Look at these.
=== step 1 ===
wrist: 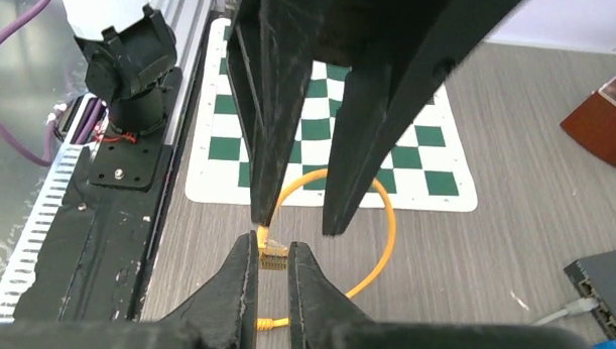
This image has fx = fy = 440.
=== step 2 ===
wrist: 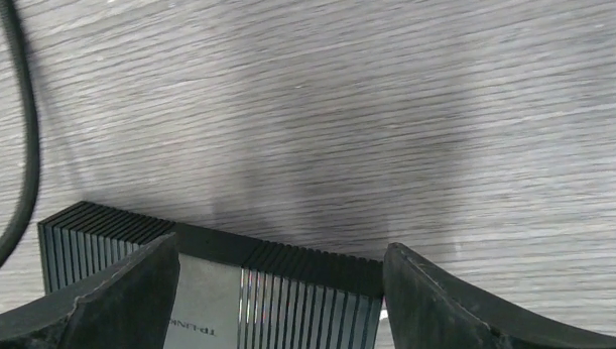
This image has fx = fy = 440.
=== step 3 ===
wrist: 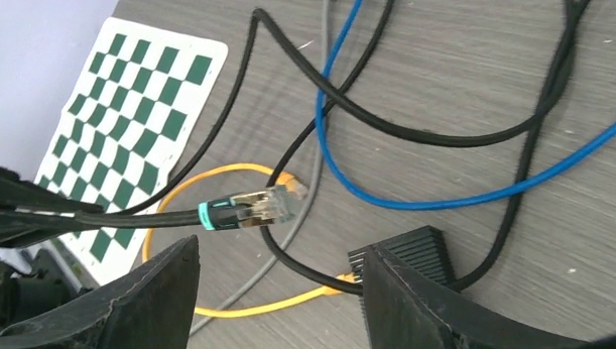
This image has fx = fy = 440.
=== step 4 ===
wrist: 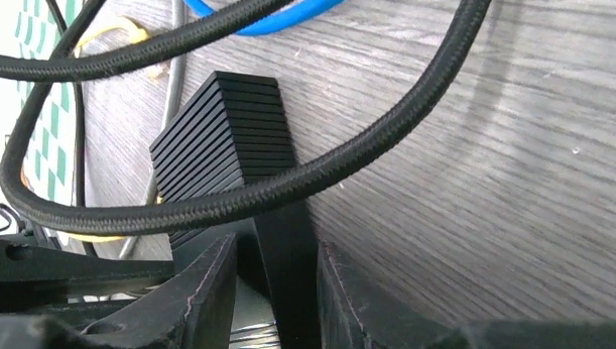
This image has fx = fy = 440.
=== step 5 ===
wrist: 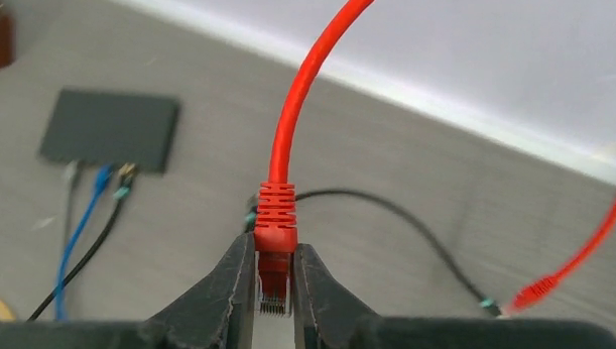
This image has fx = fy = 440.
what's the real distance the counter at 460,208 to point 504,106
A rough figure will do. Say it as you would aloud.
thirteen centimetres
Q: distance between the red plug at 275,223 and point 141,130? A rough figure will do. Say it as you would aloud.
forty-five centimetres
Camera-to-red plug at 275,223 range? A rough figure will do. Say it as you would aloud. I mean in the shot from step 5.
thirteen centimetres
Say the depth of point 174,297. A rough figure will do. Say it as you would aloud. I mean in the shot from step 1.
forty-one centimetres
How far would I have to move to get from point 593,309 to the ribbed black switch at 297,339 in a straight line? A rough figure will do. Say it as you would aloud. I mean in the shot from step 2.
ten centimetres
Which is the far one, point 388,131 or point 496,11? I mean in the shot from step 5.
point 388,131
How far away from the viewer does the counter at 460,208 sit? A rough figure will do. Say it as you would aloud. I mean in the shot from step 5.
fifty-one centimetres
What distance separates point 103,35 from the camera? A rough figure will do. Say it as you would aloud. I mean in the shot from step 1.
thirty-nine centimetres
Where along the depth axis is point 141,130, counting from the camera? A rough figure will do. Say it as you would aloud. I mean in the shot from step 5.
fifty-three centimetres
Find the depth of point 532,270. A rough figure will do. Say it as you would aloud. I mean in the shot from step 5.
forty-eight centimetres
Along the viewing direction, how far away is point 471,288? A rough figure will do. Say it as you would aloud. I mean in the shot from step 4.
eleven centimetres
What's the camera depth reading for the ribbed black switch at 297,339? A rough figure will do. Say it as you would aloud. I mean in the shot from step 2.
fifteen centimetres
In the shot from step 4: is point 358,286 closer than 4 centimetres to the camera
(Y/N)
N
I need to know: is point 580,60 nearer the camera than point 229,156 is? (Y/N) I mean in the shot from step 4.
Y
